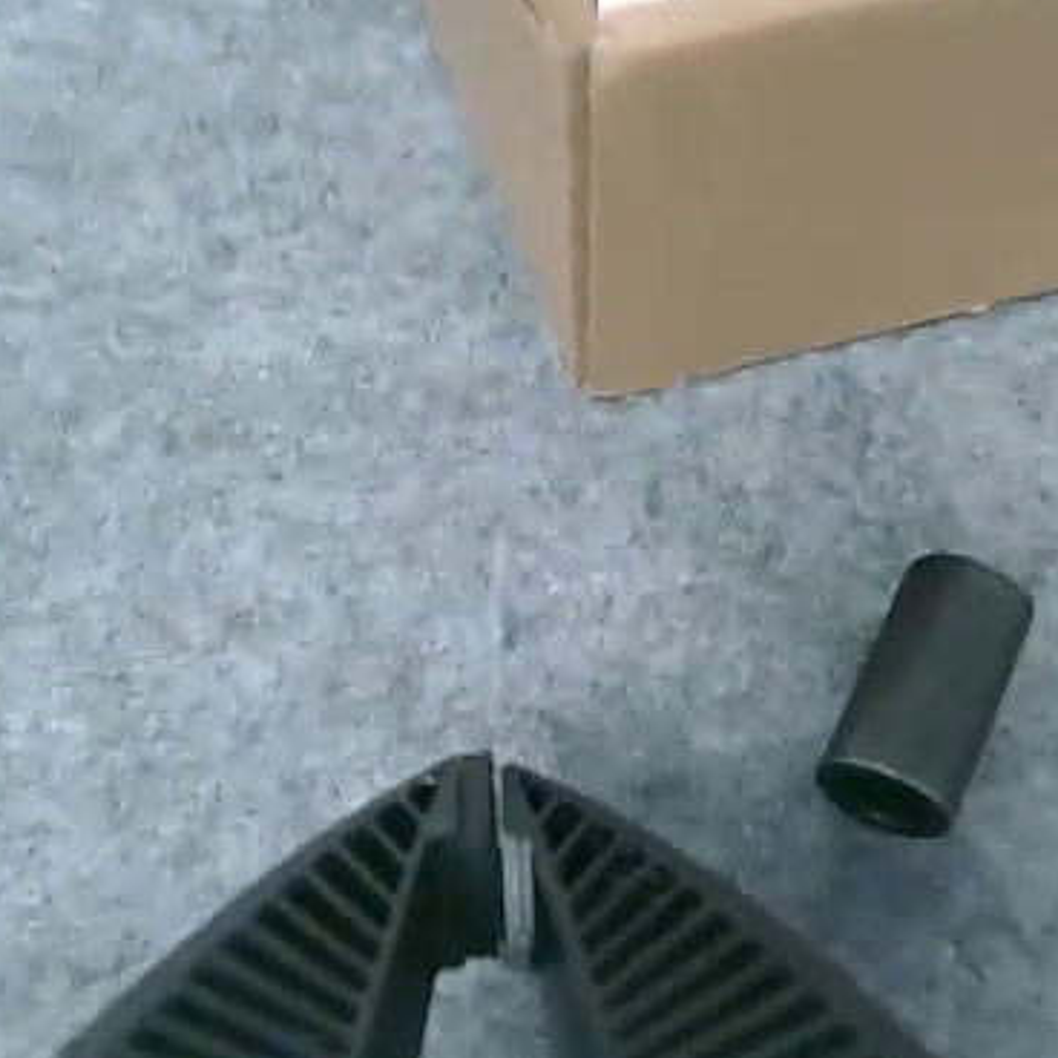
- Length of the loose black sleeve?
- About 38 mm, I think.
- Give me the width of the loose black sleeve, please.
- Best guess: 18 mm.
- please estimate depth for the loose black sleeve
- Approximately 164 mm.
